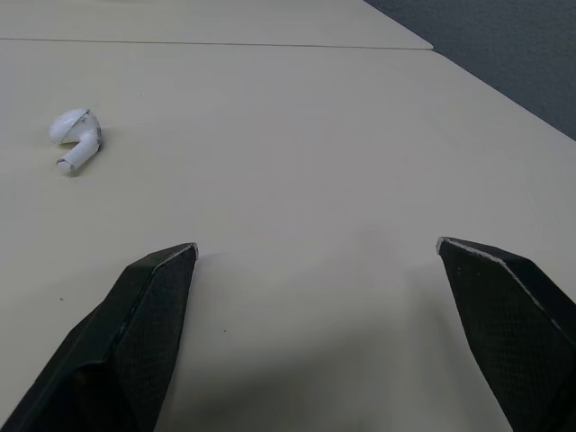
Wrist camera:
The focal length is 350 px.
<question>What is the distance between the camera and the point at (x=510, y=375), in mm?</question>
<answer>~70 millimeters</answer>
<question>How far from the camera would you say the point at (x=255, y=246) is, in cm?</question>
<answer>~12 centimeters</answer>
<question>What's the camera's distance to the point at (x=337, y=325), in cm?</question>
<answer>~11 centimeters</answer>
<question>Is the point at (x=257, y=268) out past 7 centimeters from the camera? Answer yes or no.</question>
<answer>yes</answer>
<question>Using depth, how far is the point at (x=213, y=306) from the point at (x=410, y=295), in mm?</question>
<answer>~64 millimeters</answer>
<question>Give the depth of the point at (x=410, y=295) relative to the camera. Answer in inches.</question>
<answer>~5 inches</answer>
